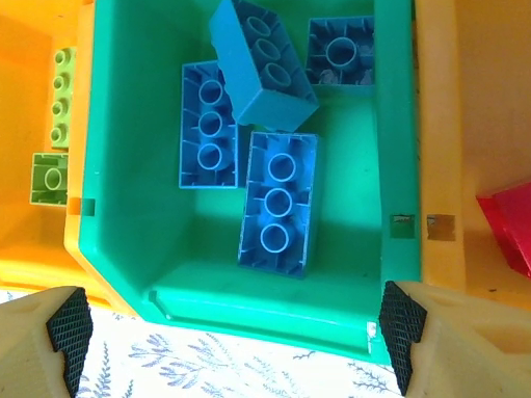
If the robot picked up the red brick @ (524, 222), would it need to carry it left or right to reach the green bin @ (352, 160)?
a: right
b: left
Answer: b
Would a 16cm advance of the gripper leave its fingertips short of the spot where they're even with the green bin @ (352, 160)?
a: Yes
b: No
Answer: b
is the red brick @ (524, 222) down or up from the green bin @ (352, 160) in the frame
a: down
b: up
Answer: a
